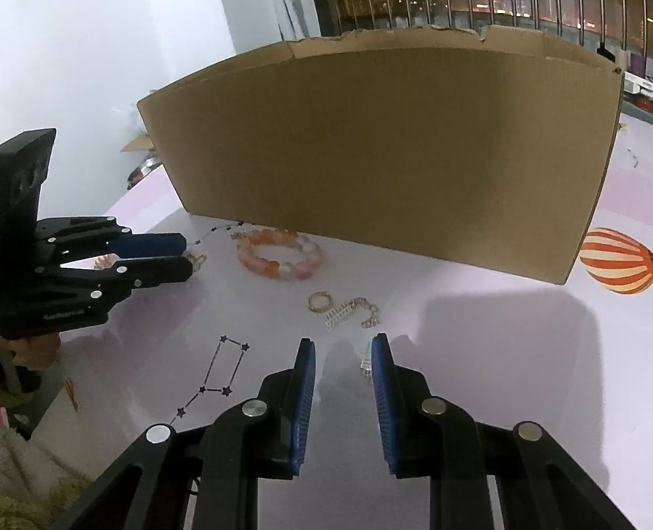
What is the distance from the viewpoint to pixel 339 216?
192mm

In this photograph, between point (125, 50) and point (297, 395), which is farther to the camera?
point (125, 50)

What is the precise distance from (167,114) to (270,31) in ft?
4.573

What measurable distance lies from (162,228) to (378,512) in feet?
0.956

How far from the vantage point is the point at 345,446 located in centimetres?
11.7

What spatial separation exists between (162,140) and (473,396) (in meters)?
0.275

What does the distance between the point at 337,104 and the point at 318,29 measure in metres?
1.507

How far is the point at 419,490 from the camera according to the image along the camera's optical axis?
0.097m

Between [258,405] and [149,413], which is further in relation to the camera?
[149,413]

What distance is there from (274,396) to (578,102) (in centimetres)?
14.9

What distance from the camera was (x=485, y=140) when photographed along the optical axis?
113 millimetres

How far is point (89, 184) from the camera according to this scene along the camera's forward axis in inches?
48.73

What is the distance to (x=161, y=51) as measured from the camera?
126.1 cm

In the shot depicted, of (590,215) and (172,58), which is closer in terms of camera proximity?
(590,215)

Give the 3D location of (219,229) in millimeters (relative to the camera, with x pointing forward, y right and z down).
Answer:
(253, -89, -29)

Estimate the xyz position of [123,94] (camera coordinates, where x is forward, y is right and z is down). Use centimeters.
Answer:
(121.0, -104.4, -86.8)

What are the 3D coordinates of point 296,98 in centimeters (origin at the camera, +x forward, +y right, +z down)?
(14.2, -1.6, -8.2)

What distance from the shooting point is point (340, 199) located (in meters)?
0.181

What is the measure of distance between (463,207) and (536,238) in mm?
41

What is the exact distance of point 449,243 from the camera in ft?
0.542

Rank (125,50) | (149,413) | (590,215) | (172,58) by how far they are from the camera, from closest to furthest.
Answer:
(590,215)
(149,413)
(125,50)
(172,58)

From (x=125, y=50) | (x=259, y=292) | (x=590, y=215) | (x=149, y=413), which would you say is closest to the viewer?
(x=590, y=215)

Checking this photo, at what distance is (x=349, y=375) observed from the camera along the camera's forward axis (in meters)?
0.141
